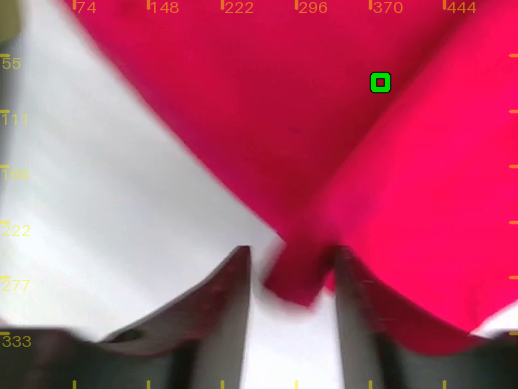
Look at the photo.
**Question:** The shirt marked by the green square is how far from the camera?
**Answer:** Around 6.1 inches.

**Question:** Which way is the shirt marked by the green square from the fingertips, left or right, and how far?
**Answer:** 1.3 inches right.

